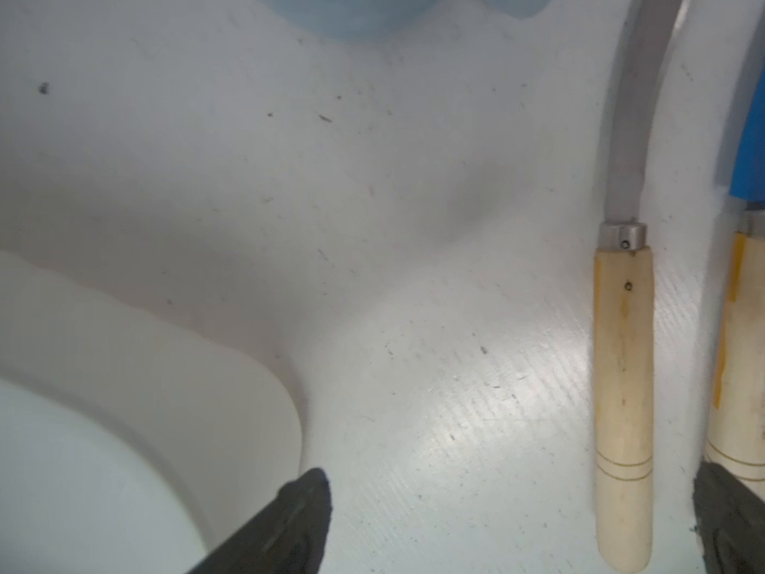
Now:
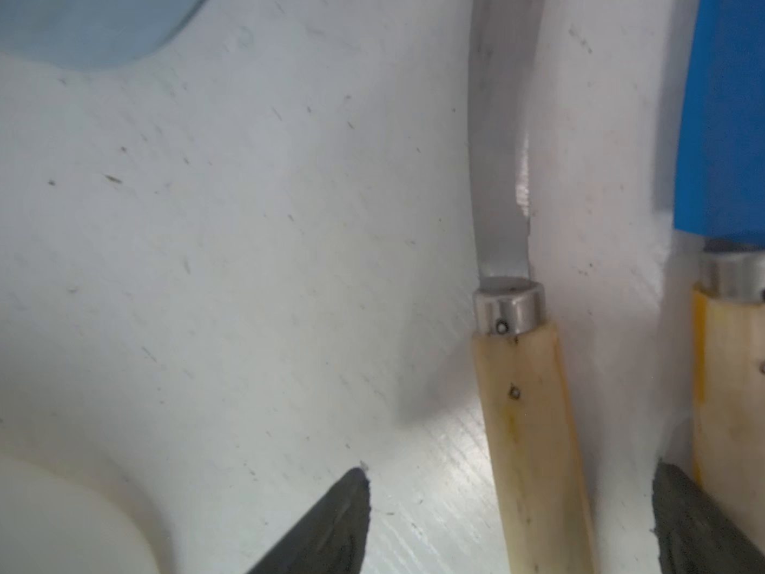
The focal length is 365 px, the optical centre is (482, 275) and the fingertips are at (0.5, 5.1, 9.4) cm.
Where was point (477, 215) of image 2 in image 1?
[608, 174]
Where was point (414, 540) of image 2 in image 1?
[510, 408]
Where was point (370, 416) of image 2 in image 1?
[495, 312]
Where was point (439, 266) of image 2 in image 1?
[569, 208]
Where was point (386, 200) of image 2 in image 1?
[539, 159]
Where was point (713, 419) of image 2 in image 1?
[740, 309]
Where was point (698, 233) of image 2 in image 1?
[743, 198]
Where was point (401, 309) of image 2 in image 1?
[535, 236]
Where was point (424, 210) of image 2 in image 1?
[565, 168]
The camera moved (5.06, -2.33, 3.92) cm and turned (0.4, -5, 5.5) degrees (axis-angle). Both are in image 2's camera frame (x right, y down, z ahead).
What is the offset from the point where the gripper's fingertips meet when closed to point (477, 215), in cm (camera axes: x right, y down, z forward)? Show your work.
In image 1: (608, 174)
Lens distortion: small
Corrected for the turn = (608, 174) rotated by (-0.4, 5, -5.5) degrees = (634, 160)
Shift in x = 634 − 477 = 157 px
Pixels from centre = 634 − 482 = 152 px
Depth = (focal length × move right − pixels from centre × move ahead) / shift = (365 × 5.06 − 152 × 3.92) / 157 = (1846.9 − 595.84) / 157 = 1251.06 / 157 = 8.0 cm
Right of the camera = (x − centre x) × depth / focal length = (477 − 482) × 8.0 / 365 = -0.1 cm
Down from the camera = (y − centre y) × depth / focal length = (215 − 275) × 8.0 / 365 = -1.3 cm
Offset = (right, down, depth) − fingertips = (-0.1, -1.3, 8.0) − (0.5, 5.1, 9.4) = (-0.6, -6.4, -1.4) cm
Between the fingers? no
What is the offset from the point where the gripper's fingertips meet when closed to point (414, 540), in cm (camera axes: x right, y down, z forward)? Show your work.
In image 1: (510, 408)
Lens distortion: small
Corrected for the turn = (510, 408) rotated by (-0.4, 5, -5.5) degrees = (555, 408)
Shift in x = 555 − 414 = 141 px
Pixels from centre = 555 − 482 = 73 px
Depth = (focal length × move right − pixels from centre × move ahead) / shift = (365 × 5.06 − 73 × 3.92) / 141 = (1846.9 − 286.16) / 141 = 1560.74 / 141 = 11.1 cm
Right of the camera ≈ -2.1 cm
Down from the camera ≈ 7.5 cm
Offset = (right, down, depth) − fingertips = (-2.1, 7.5, 11.1) − (0.5, 5.1, 9.4) = (-2.6, 2.4, 1.7) cm
Between the fingers? no
